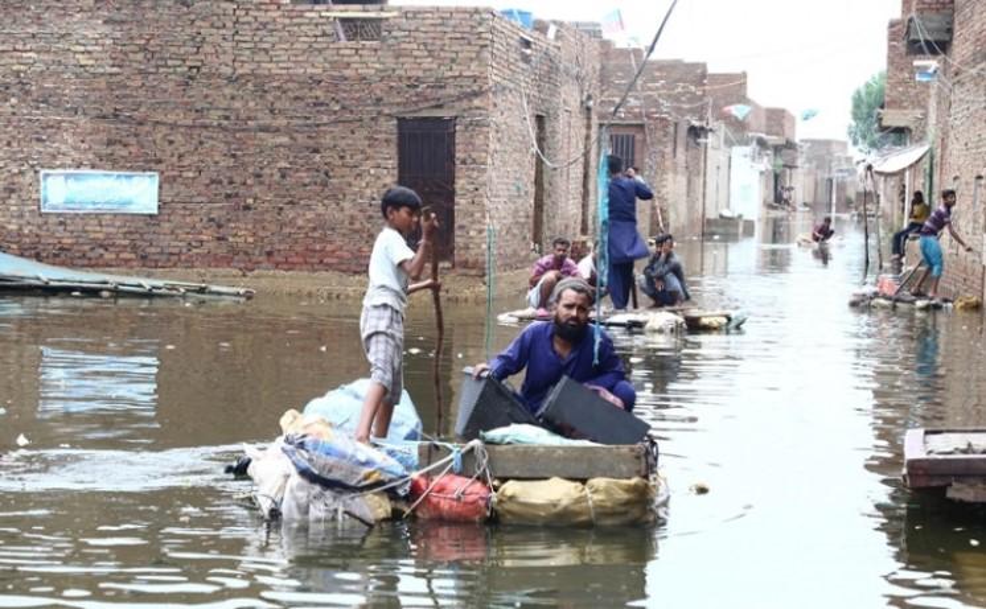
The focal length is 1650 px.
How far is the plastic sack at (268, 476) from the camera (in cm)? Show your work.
Edges: (269, 443), (278, 518)
Actual size ≈ 36.6 cm
Size in pixels = sqrt((278 - 269)^2 + (518 - 443)^2) = 76 px
Distance from the camera = focal length * actual size / size in pixels = 1650 * 36.6 / 76 = 794.6 cm
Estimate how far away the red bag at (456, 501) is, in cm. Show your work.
Edges: (411, 494), (491, 499)
Actual size ≈ 38.5 cm
Size in pixels = sqrt((491 - 411)^2 + (499 - 494)^2) = 80 px
Distance from the camera = focal length * actual size / size in pixels = 1650 * 38.5 / 80 = 794.1 cm
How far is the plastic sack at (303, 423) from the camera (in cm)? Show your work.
Edges: (278, 424), (332, 427)
Actual size ≈ 27.7 cm
Size in pixels = sqrt((332 - 278)^2 + (427 - 424)^2) = 54 px
Distance from the camera = focal length * actual size / size in pixels = 1650 * 27.7 / 54 = 846.4 cm
